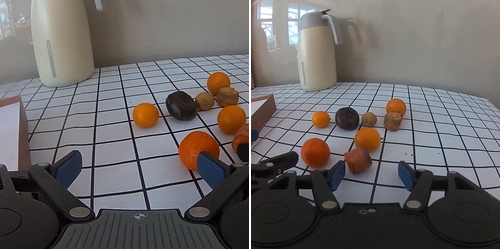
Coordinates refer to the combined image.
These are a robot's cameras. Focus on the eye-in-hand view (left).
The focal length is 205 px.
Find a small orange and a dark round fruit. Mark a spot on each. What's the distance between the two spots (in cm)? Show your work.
Small orange: at (145, 114), depth ~ 25.0 cm
Dark round fruit: at (180, 105), depth ~ 25.8 cm
Offset in the image plane ~ 4.7 cm
Depth offset = 25.8 - 25.0 = 0.8 cm
Distance = sqrt(offset in the image plane**2 + depth offset**2) = sqrt(4.7**2 + 0.8**2) = 4.8 cm
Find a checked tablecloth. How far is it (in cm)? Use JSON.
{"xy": [112, 123], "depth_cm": 27.8}
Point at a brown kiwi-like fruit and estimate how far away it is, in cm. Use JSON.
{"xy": [205, 101], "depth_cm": 27.6}
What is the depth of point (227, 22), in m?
0.54
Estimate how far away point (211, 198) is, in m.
0.07
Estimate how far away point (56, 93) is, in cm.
39.1
